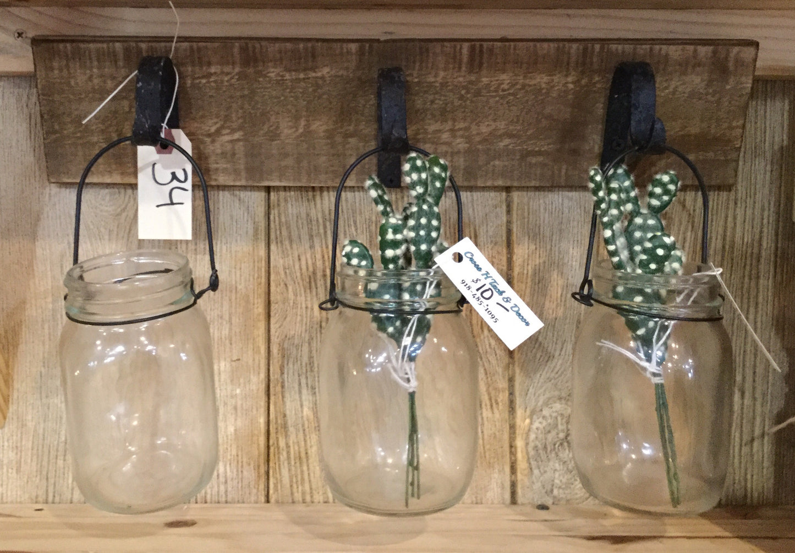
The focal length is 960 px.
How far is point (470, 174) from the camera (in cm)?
57.3
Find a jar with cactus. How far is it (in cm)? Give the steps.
Location: (398, 362)
Edge pixels: (398, 515), (414, 152)
Size in pixels = sqrt((414 - 398)^2 + (515 - 152)^2) = 363 px
Actual size: about 20.2 cm
Distance from the camera = focal length * actual size / size in pixels = 960 * 20.2 / 363 = 53.4 cm
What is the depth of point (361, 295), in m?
0.52
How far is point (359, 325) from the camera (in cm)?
54.1
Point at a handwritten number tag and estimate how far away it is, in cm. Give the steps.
Location: (489, 293)
Edge pixels: (449, 248), (528, 337)
Size in pixels = sqrt((528 - 449)^2 + (337 - 248)^2) = 119 px
Actual size: about 6.3 cm
Distance from the camera = focal length * actual size / size in pixels = 960 * 6.3 / 119 = 50.8 cm
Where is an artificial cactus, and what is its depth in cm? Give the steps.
Location: (400, 255)
Edge pixels: (407, 506), (412, 153)
Size in pixels = sqrt((412 - 407)^2 + (506 - 153)^2) = 353 px
Actual size: about 18.9 cm
Distance from the camera = focal length * actual size / size in pixels = 960 * 18.9 / 353 = 51.4 cm
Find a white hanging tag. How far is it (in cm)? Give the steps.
Location: (164, 191)
Edge pixels: (163, 239), (167, 129)
Size in pixels = sqrt((167 - 163)^2 + (239 - 129)^2) = 110 px
Actual size: about 6.4 cm
Distance from the camera = focal length * actual size / size in pixels = 960 * 6.4 / 110 = 55.9 cm
